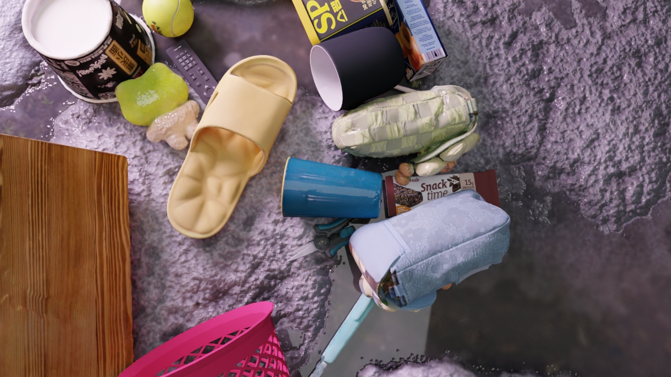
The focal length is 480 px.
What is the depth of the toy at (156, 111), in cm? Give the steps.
Edge pixels: (141, 75), (183, 149)
True span: about 11.2 cm
Span in the image = sqrt((183 - 141)^2 + (149 - 75)^2) = 85 px
Distance = focal length * true span / span in the image = 480 * 11.2 / 85 = 63.2 cm
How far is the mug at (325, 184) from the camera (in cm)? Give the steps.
Edge pixels: (281, 188), (382, 190)
True span: about 12.9 cm
Span in the image = sqrt((382 - 281)^2 + (190 - 188)^2) = 101 px
Distance = focal length * true span / span in the image = 480 * 12.9 / 101 = 61.3 cm
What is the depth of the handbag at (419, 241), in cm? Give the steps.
Edge pixels: (361, 272), (509, 218)
True span: about 19.7 cm
Span in the image = sqrt((509 - 361)^2 + (272 - 218)^2) = 158 px
Distance = focal length * true span / span in the image = 480 * 19.7 / 158 = 59.8 cm
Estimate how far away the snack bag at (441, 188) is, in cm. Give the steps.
Edge pixels: (383, 195), (497, 183)
True span: about 15.7 cm
Span in the image = sqrt((497 - 383)^2 + (195 - 183)^2) = 115 px
Distance = focal length * true span / span in the image = 480 * 15.7 / 115 = 65.5 cm
